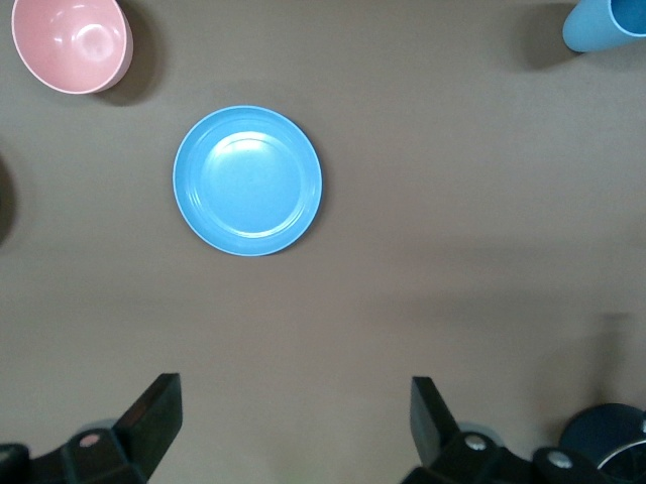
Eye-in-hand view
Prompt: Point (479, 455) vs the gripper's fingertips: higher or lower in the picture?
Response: lower

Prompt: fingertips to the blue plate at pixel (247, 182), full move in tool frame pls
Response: left 9.1 cm; up 10.0 cm; forward 38.0 cm

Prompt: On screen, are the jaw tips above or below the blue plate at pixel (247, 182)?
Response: below

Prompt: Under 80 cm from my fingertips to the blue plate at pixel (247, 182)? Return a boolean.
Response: true

